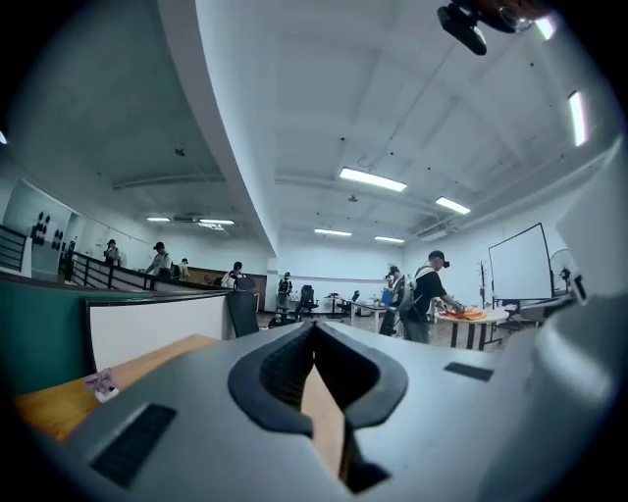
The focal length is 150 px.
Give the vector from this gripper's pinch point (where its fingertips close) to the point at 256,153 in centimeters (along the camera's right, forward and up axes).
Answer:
(-74.3, 158.0, 133.8)

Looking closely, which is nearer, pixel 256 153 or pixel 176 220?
pixel 256 153

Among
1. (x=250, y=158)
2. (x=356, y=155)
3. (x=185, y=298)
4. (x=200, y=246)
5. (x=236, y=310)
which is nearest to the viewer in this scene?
(x=185, y=298)

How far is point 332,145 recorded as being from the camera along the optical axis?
236.4 cm

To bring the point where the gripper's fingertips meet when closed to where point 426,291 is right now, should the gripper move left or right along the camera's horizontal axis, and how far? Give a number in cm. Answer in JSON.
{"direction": "right", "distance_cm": 127.1}

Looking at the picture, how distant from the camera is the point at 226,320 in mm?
1141

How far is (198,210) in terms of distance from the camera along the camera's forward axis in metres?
4.147

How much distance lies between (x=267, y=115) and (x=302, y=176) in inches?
59.69

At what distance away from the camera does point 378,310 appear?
2470 mm

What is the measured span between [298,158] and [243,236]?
138.40 inches

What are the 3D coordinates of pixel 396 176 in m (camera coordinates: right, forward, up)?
(1.926, 2.899, 1.670)

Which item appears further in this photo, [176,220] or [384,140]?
[176,220]

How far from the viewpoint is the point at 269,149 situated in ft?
7.434

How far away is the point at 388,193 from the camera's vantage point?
325.7 centimetres

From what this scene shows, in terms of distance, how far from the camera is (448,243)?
380.3 centimetres

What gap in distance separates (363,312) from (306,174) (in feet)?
15.718

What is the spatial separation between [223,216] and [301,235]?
2789mm

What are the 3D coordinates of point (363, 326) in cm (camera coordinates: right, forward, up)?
(139.4, 363.8, -209.2)

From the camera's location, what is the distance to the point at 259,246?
16.715 feet

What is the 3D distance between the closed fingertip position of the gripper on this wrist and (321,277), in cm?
513.3

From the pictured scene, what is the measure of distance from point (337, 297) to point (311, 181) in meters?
3.818

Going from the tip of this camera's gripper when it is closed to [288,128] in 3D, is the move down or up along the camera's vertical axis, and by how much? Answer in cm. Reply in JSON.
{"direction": "up", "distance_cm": 209.5}

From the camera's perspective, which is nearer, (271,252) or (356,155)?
(356,155)

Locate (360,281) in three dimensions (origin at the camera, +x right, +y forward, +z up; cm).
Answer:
(176.6, 518.8, -116.1)

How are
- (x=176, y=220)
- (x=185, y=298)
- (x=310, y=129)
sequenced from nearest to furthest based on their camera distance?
(x=185, y=298), (x=310, y=129), (x=176, y=220)

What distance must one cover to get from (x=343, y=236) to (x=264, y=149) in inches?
160.49

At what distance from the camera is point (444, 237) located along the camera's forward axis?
3955mm
